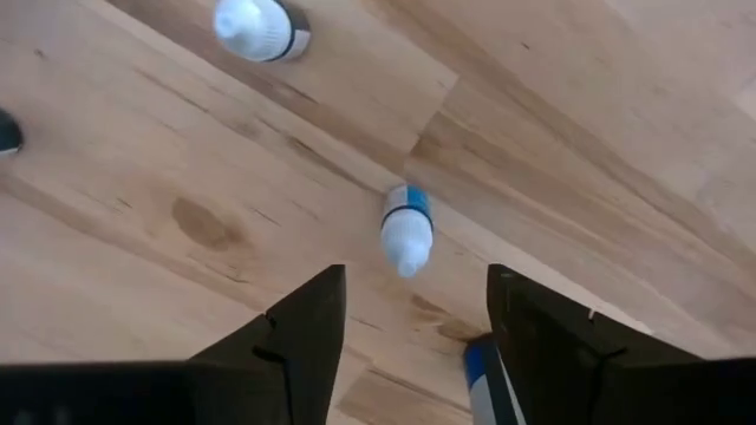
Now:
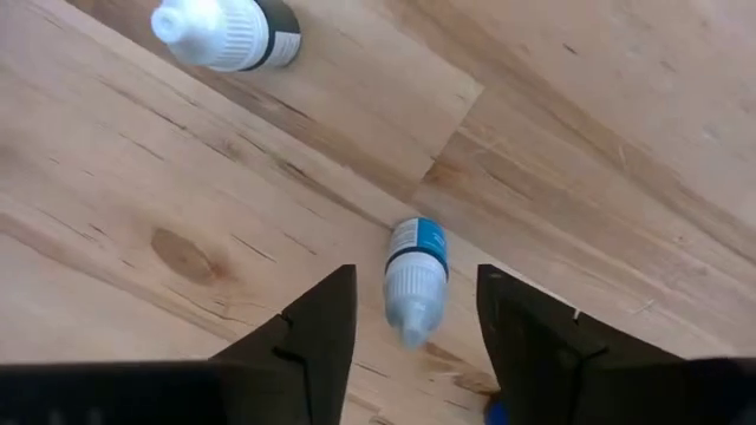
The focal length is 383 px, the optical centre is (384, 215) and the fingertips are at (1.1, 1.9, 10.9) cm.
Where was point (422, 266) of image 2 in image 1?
[411, 220]
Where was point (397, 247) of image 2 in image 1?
[391, 207]
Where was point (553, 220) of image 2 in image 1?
[516, 185]
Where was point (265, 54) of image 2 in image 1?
[287, 48]
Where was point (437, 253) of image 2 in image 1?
[423, 210]
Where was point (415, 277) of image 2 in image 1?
[405, 230]
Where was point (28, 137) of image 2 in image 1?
[69, 121]
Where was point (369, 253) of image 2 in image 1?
[365, 216]
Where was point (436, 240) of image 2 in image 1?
[422, 201]
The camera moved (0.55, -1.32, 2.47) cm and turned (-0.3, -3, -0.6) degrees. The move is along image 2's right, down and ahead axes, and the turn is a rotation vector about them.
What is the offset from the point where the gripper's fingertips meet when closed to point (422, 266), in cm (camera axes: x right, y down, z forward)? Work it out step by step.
Same point in image 1: (411, 220)
Lens distortion: small
Corrected for the turn = (411, 220) rotated by (0.3, 3, 0.6) degrees = (431, 218)
Disparity in y = 218 − 266 = -48 px
Pixels from centre = 218 − 215 = 3 px
Depth = (focal length × move down − pixels from centre × move ahead) ÷ disparity = (383 × (-1.32) − 3 × 2.47) ÷ (-48) = (-505.56 − 7.41) ÷ (-48) = -512.97 ÷ (-48) = 10.7 cm
Right of the camera = (x − centre x) × depth ÷ focal length = (422 − 384) × 10.7 ÷ 383 = 1.1 cm
Down from the camera = (y − centre y) × depth ÷ focal length = (266 − 215) × 10.7 ÷ 383 = 1.4 cm
From the fingertips = (right, down, depth) − fingertips = (1.1, 1.4, 10.7) − (1.1, 1.9, 10.9) = (0.0, -0.5, -0.2) cm
Between the fingers? yes
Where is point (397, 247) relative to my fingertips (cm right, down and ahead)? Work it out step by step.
Same point in image 1: (391, 207)
Lens distortion: small
Corrected for the turn = (391, 207) rotated by (0.3, 3, 0.6) degrees = (411, 205)
Disparity in y = 205 − 247 = -42 px
Pixels from centre = 205 − 215 = -10 px
Depth = (focal length × move down − pixels from centre × move ahead) ÷ disparity = (383 × (-1.32) − (-10) × 2.47) ÷ (-42) = (-505.56 − (-24.7)) ÷ (-42) = -480.86 ÷ (-42) = 11.4 cm
Right of the camera = (x − centre x) × depth ÷ focal length = (397 − 384) × 11.4 ÷ 383 = 0.4 cm
Down from the camera = (y − centre y) × depth ÷ focal length = (247 − 215) × 11.4 ÷ 383 = 1.0 cm
From the fingertips = (right, down, depth) − fingertips = (0.4, 1.0, 11.4) − (1.1, 1.9, 10.9) = (-0.7, -0.9, 0.5) cm
Between the fingers? maybe
